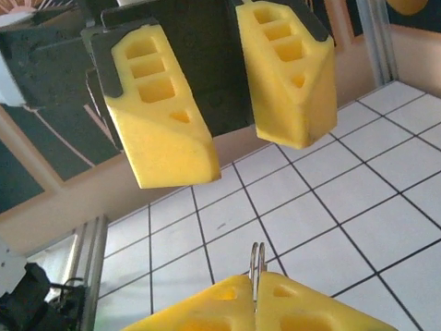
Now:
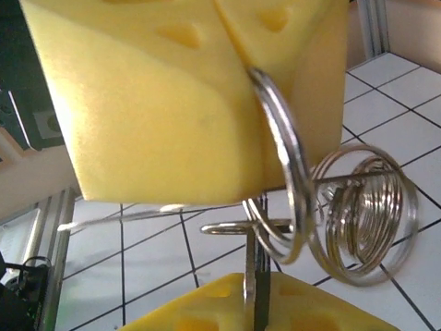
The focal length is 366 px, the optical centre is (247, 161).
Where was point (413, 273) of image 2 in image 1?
[413, 288]
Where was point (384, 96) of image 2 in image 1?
[391, 123]
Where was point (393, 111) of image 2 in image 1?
[399, 137]
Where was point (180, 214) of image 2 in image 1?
[202, 237]
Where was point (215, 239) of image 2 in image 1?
[234, 258]
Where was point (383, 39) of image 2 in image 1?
[391, 68]
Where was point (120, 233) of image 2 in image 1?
[148, 256]
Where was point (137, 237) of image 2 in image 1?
[163, 259]
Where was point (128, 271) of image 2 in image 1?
[156, 290]
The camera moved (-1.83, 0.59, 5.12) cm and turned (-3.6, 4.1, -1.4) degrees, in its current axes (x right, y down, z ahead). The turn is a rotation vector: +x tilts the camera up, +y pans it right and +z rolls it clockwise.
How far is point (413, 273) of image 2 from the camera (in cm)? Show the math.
Match in image 1: (413, 288)
Lens distortion: small
Without the rotation = (413, 288) rotated by (3.6, -4.1, 1.4) degrees = (377, 263)
Shift in x = 377 − 413 = -36 px
Pixels from centre = 377 − 247 = 130 px
Depth = (focal length × move right − pixels from centre × move ahead) / shift = (366 × (-1.83) − 130 × 5.12) / (-36) = (-669.78 − 665.6) / (-36) = -1335.38 / (-36) = 37.1 cm
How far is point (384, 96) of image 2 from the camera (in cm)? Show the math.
Match in image 1: (391, 123)
Lens distortion: small
Without the rotation = (391, 123) rotated by (3.6, -4.1, 1.4) degrees = (364, 104)
Shift in x = 364 − 384 = -20 px
Pixels from centre = 364 − 247 = 117 px
Depth = (focal length × move right − pixels from centre × move ahead) / shift = (366 × (-1.83) − 117 × 5.12) / (-20) = (-669.78 − 599.04) / (-20) = -1268.82 / (-20) = 63.4 cm
